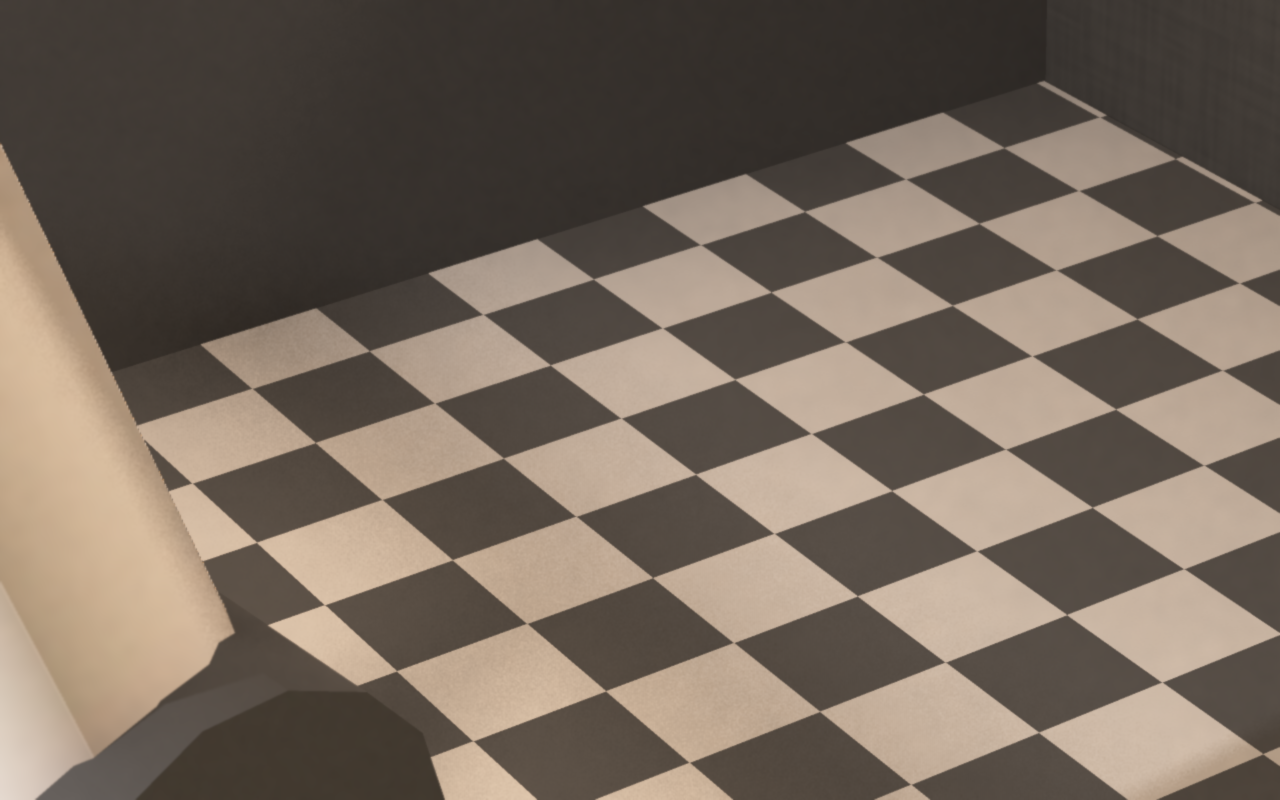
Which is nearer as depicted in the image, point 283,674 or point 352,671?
point 283,674

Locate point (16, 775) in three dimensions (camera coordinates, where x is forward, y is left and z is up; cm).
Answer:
(80.3, 12.8, -7.7)

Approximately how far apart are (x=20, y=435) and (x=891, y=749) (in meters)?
0.492

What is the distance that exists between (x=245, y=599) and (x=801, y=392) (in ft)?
0.747

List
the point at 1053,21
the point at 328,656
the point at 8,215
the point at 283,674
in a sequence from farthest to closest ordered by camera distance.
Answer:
the point at 1053,21 > the point at 328,656 > the point at 283,674 > the point at 8,215

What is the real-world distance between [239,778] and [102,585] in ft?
0.175

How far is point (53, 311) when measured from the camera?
0.763 m

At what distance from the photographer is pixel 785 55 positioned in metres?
1.538

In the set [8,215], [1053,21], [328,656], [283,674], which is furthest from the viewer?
[1053,21]

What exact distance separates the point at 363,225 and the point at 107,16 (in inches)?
5.67

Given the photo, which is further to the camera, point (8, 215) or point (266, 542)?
point (266, 542)

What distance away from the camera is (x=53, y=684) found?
788 millimetres

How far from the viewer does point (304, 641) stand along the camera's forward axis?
1.261m

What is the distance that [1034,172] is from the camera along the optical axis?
60.79 inches

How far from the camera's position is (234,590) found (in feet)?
4.233

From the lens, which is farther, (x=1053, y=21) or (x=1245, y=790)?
(x=1053, y=21)

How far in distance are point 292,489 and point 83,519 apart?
0.570 metres

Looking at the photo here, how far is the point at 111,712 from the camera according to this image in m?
0.800

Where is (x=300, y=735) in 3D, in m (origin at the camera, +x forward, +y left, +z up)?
(0.814, 0.071, -0.070)

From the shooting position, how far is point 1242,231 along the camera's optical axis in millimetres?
1493

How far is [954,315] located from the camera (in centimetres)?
144.1

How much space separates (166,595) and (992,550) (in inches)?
21.20

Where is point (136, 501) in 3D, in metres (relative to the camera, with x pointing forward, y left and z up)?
(0.791, 0.102, -0.021)
